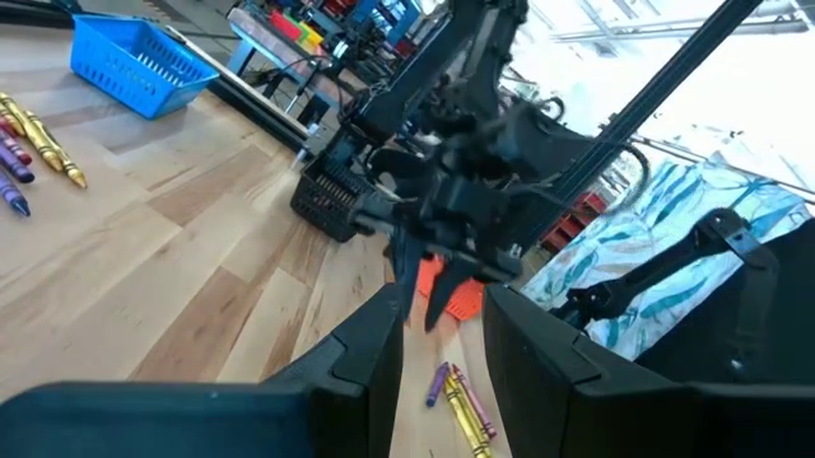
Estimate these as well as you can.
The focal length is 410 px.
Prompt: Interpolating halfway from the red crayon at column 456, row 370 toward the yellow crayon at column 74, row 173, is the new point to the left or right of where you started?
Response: left

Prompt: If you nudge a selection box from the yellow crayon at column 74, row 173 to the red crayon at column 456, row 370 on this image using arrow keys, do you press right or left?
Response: right

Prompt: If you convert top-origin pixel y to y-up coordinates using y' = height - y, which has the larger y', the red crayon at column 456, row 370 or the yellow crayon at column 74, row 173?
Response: the yellow crayon

